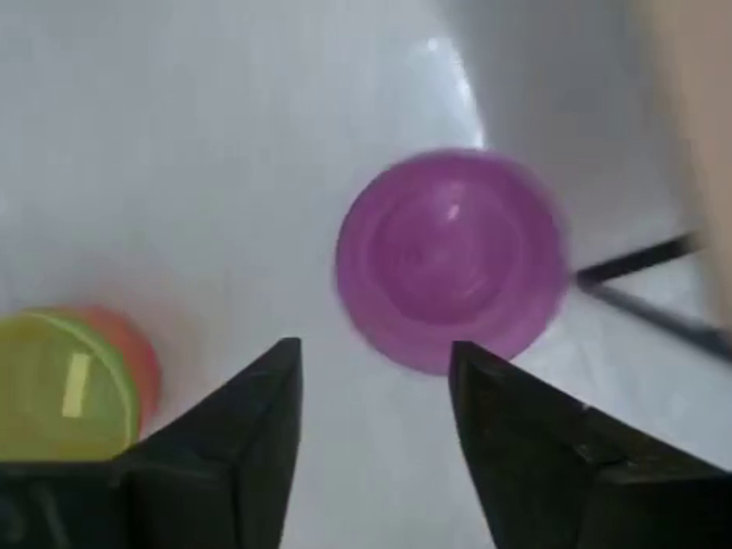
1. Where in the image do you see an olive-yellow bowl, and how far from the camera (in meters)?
column 33, row 384, 0.32 metres
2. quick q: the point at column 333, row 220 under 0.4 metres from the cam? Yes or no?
Yes
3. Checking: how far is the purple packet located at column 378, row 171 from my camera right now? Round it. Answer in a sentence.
I can't tell, because I don't see any purple packet.
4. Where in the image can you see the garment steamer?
I can't see the garment steamer here.
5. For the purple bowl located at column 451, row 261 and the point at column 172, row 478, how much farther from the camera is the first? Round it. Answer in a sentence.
From the camera, the purple bowl located at column 451, row 261 is more distant than the point at column 172, row 478 by 0.27 metres.
